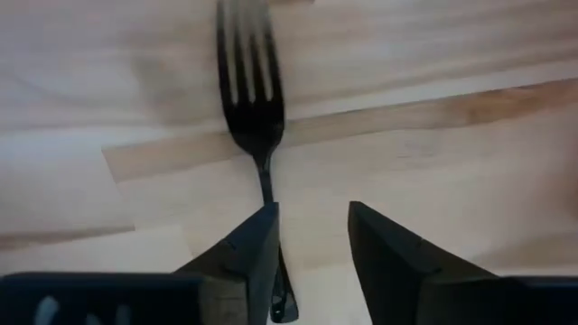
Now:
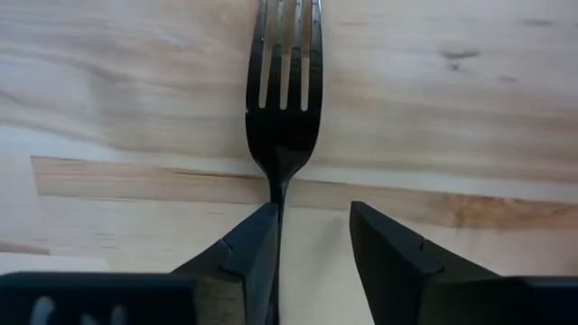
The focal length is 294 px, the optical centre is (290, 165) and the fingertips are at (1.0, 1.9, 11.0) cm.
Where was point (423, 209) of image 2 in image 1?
[436, 116]
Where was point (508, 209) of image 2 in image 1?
[513, 98]
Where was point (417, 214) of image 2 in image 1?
[432, 121]
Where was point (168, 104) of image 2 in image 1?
[199, 76]
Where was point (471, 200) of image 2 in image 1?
[481, 97]
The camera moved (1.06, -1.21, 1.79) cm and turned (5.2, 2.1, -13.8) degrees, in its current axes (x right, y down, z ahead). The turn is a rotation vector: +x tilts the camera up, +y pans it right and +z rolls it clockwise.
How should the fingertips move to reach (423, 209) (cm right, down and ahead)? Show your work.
In image 1: (436, 116)
Lens distortion: small
Corrected for the turn = (436, 116) rotated by (-5.2, -2.1, 13.8) degrees = (426, 177)
Parallax in y = 177 - 209 = -32 px
Pixels from centre = 177 - 165 = 12 px
Depth = (focal length * move down - pixels from centre * move ahead) / parallax = (294 * (-1.21) - 12 * 1.79) / (-32) = (-355.74 - 21.48) / (-32) = -377.22 / (-32) = 11.8 cm
Right of the camera = (x - centre x) * depth / focal length = (423 - 290) * 11.8 / 294 = 5.3 cm
Down from the camera = (y - centre y) * depth / focal length = (209 - 165) * 11.8 / 294 = 1.8 cm
Offset = (right, down, depth) - fingertips = (5.3, 1.8, 11.8) - (1.0, 1.9, 11.0) = (4.3, -0.1, 0.8) cm
Between the fingers? maybe
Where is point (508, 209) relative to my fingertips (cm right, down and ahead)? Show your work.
In image 1: (513, 98)
Lens distortion: small
Corrected for the turn = (513, 98) rotated by (-5.2, -2.1, 13.8) degrees = (501, 178)
Parallax in y = 178 - 209 = -31 px
Pixels from centre = 178 - 165 = 13 px
Depth = (focal length * move down - pixels from centre * move ahead) / parallax = (294 * (-1.21) - 13 * 1.79) / (-31) = (-355.74 - 23.27) / (-31) = -379.01 / (-31) = 12.2 cm
Right of the camera = (x - centre x) * depth / focal length = (508 - 290) * 12.2 / 294 = 9.0 cm
Down from the camera = (y - centre y) * depth / focal length = (209 - 165) * 12.2 / 294 = 1.8 cm
Offset = (right, down, depth) - fingertips = (9.0, 1.8, 12.2) - (1.0, 1.9, 11.0) = (8.0, -0.1, 1.2) cm
Between the fingers? no
